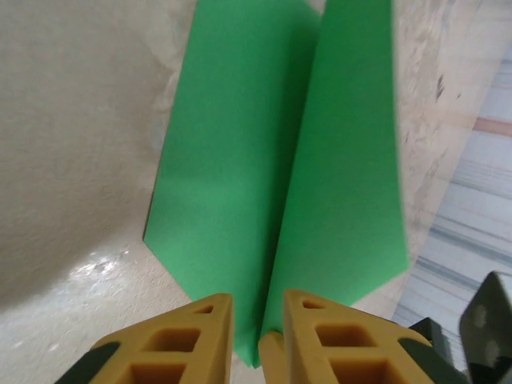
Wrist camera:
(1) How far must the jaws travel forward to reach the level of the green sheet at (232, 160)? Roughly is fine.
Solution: 4cm or so.
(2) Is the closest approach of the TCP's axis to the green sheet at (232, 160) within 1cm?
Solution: no
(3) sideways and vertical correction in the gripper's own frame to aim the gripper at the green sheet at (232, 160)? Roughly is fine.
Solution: It's 1cm left and 3cm up in the gripper's frame.
